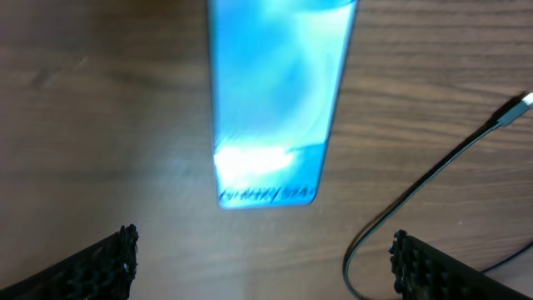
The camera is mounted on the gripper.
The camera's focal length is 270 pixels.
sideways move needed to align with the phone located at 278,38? 7 millimetres right
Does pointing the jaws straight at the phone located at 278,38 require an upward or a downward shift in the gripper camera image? up
